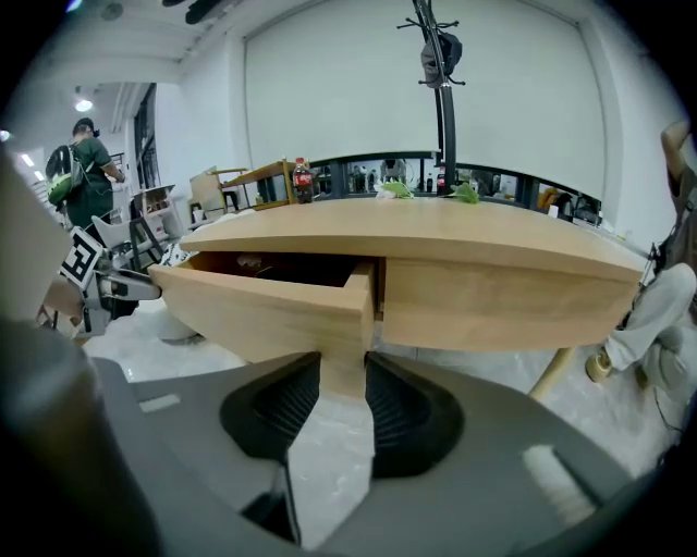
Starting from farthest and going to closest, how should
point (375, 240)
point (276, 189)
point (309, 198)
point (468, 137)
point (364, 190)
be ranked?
point (276, 189)
point (364, 190)
point (468, 137)
point (309, 198)
point (375, 240)

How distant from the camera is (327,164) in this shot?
1336 millimetres

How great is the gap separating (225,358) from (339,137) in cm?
156.7

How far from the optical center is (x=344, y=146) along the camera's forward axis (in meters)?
1.143

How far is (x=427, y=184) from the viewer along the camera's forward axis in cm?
137.8

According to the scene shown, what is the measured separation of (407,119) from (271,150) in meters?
1.223

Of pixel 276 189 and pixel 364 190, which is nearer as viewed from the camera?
pixel 364 190

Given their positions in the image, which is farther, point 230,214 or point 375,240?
point 230,214

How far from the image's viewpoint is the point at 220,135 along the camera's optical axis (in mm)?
1172

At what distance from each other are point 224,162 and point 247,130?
41.6 centimetres

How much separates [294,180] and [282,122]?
1.265 m

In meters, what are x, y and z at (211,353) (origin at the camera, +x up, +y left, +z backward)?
(-0.373, 0.559, -0.542)

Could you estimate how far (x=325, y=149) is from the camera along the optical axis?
47.18 inches

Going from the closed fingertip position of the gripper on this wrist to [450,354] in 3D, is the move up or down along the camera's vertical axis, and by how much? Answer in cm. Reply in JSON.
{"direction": "down", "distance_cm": 25.4}

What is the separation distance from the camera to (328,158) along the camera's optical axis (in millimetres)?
1227

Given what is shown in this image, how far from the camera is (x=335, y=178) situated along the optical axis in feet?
4.330

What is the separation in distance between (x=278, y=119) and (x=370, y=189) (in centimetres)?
110.5

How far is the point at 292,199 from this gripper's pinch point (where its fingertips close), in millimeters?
892

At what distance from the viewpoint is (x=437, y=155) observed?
39.57 inches

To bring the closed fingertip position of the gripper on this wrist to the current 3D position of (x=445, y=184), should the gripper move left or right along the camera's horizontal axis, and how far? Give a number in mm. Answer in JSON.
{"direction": "right", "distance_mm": 482}

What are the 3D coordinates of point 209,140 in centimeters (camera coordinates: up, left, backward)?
(135.8, 146.0, -123.1)

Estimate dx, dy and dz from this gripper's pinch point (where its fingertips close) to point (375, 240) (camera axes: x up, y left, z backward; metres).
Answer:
(0.071, -0.030, -0.012)

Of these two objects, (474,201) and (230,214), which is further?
(230,214)

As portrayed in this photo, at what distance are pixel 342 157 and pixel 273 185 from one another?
103.1 centimetres

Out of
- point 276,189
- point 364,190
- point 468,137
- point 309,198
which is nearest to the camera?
point 309,198

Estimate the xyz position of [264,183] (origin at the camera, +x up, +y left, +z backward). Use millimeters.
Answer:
(938, 909, -1673)

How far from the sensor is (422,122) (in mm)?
887
